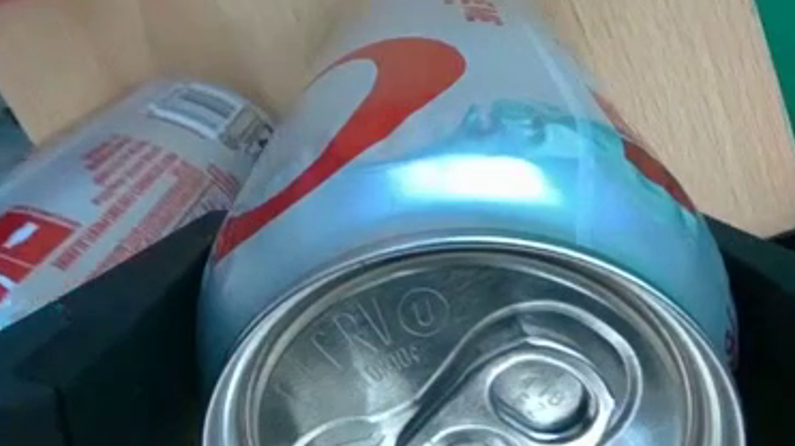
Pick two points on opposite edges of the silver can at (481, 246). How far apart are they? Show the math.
True size: about 5.9 cm
Edge pixels: (215, 246), (716, 246)
Apparent size = 716 - 215 = 501 px
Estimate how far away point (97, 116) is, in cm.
15.6
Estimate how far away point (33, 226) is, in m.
0.106
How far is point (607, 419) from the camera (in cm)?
7.7
